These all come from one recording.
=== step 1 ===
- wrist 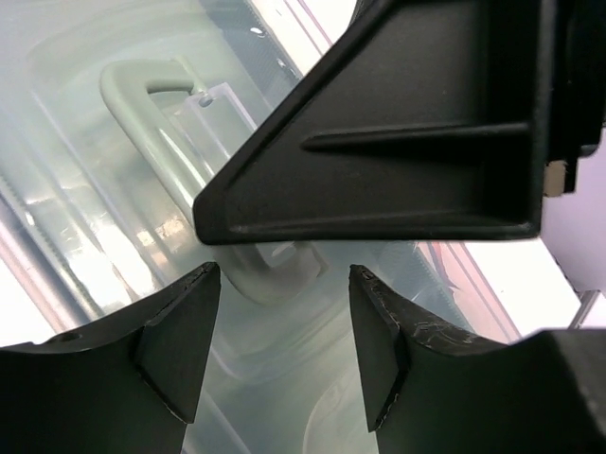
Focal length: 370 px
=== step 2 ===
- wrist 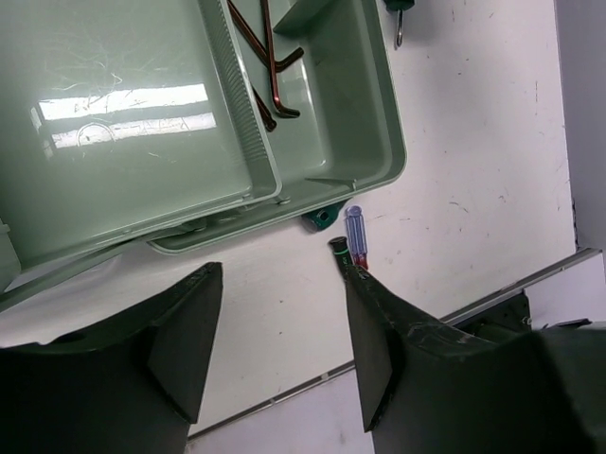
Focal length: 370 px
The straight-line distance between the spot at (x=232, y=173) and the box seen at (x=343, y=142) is 6.7in.
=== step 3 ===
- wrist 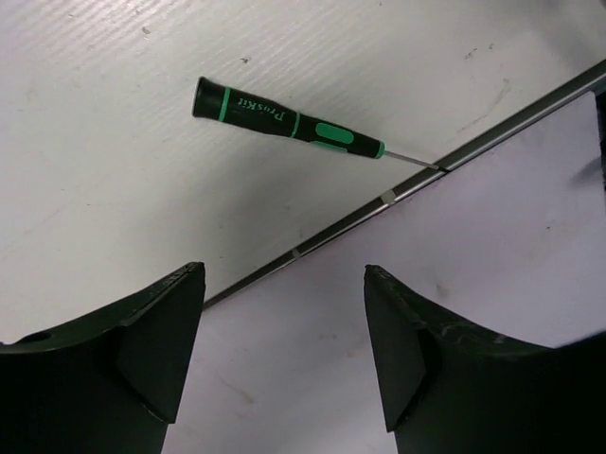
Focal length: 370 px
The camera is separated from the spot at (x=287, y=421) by 11.8in.
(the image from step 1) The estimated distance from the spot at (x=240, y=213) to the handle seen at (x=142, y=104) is 3.2in.
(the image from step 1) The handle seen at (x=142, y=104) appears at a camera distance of 5.5in.
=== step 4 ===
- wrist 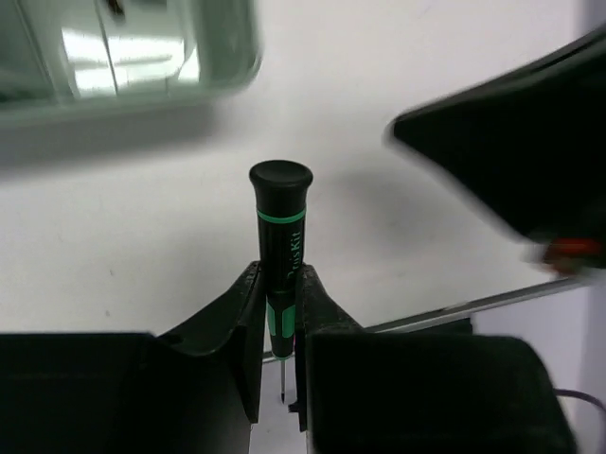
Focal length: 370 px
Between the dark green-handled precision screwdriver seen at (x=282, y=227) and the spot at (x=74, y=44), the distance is 9.8in.
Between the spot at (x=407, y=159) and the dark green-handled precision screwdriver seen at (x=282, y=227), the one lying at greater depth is the spot at (x=407, y=159).
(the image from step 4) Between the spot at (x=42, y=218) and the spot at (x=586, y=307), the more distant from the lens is the spot at (x=586, y=307).
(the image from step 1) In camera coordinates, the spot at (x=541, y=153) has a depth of 3.0in.
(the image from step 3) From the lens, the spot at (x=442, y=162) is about 8.5in away.
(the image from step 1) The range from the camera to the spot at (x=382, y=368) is 3.5in.
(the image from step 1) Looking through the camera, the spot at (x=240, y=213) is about 3.5in away.
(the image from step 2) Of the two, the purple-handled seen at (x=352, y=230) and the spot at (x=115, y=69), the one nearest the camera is the spot at (x=115, y=69).
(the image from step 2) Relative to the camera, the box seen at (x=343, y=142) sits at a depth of 14.6in.
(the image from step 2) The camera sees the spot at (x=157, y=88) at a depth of 8.4in.
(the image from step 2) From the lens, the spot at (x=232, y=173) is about 9.2in away.
